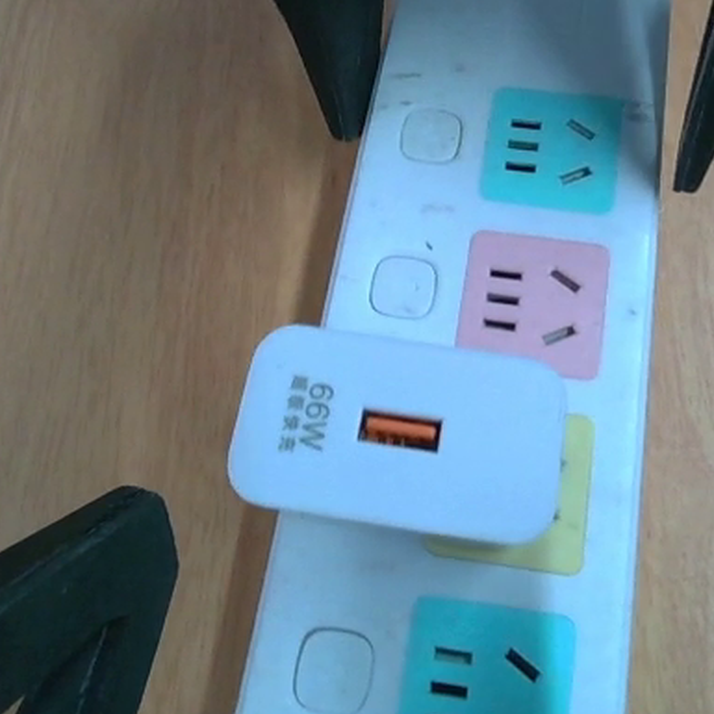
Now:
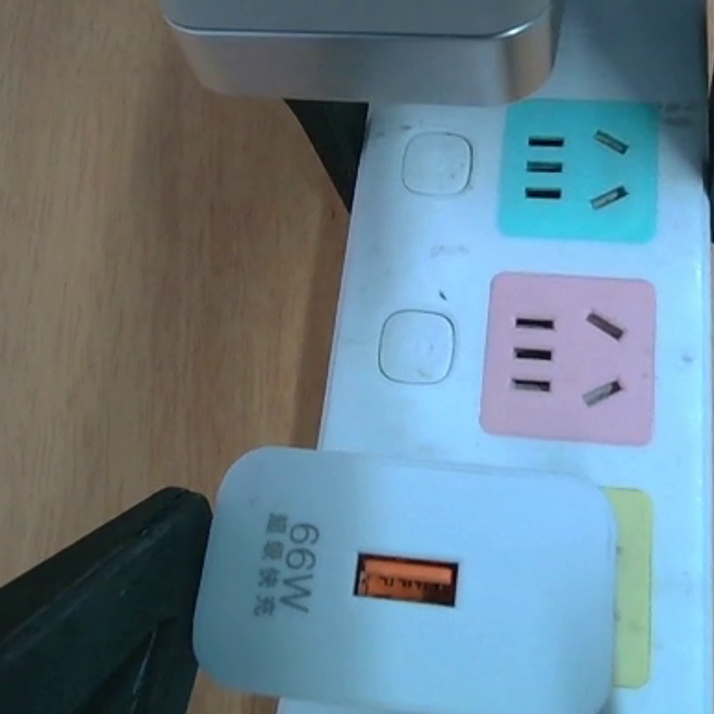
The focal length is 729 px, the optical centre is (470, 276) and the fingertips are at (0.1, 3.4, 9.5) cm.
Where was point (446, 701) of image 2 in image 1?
[425, 519]
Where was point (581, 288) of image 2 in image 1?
[547, 248]
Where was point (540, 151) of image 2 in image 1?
[520, 132]
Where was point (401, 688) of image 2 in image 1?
[390, 509]
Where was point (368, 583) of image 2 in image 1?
[368, 434]
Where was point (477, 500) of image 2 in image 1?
[460, 375]
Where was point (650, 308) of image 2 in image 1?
[604, 268]
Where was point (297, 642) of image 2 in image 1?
[311, 471]
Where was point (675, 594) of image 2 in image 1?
[609, 501]
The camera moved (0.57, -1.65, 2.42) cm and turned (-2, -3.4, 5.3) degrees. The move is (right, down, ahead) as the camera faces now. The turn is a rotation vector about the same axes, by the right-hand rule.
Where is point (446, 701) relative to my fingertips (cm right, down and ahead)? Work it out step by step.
In image 1: (425, 519)
Lens distortion: small
With the camera's turn undone = (425, 519) rotated by (2, 3.4, -5.3) degrees = (490, 492)
Disparity in y = 492 − 701 = -209 px
Pixels from centre = 492 − 276 = 216 px
Depth = (focal length × move down − pixels from centre × move ahead) ÷ disparity = (729 × (-1.65) − 216 × 2.42) ÷ (-209) = (-1202.85 − 522.72) ÷ (-209) = -1725.57 ÷ (-209) = 8.3 cm
Right of the camera = (x − centre x) × depth ÷ focal length = (446 − 470) × 8.3 ÷ 729 = -0.3 cm
Down from the camera = (y − centre y) × depth ÷ focal length = (701 − 276) × 8.3 ÷ 729 = 4.8 cm
From the fingertips = (right, down, depth) − fingertips = (-0.3, 4.8, 8.3) − (0.1, 3.4, 9.5) = (-0.4, 1.4, -1.2) cm
Is that point where the fingertips would close? yes
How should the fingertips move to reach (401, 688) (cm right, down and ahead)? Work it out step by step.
In image 1: (390, 509)
Lens distortion: small
With the camera's turn undone = (390, 509) rotated by (2, 3.4, -5.3) degrees = (454, 485)
Disparity in y = 485 − 688 = -203 px
Pixels from centre = 485 − 276 = 209 px
Depth = (focal length × move down − pixels from centre × move ahead) ÷ disparity = (729 × (-1.65) − 209 × 2.42) ÷ (-203) = (-1202.85 − 505.78) ÷ (-203) = -1708.63 ÷ (-203) = 8.4 cm
Right of the camera = (x − centre x) × depth ÷ focal length = (401 − 470) × 8.4 ÷ 729 = -0.8 cm
Down from the camera = (y − centre y) × depth ÷ focal length = (688 − 276) × 8.4 ÷ 729 = 4.7 cm
From the fingertips = (right, down, depth) − fingertips = (-0.8, 4.7, 8.4) − (0.1, 3.4, 9.5) = (-0.9, 1.3, -1.1) cm
Is that point where the fingertips would close? yes
